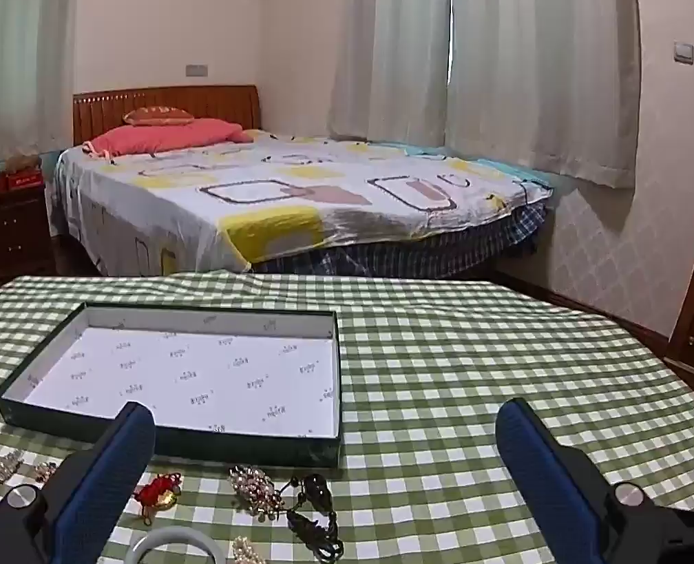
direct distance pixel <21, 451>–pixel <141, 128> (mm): 2205
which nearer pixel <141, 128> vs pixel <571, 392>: pixel <571, 392>
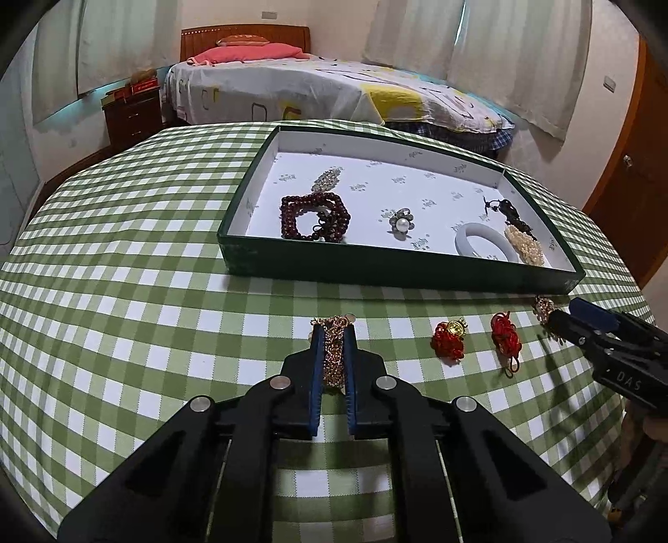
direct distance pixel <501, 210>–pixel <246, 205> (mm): 298
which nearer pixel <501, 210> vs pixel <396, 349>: pixel <396, 349>
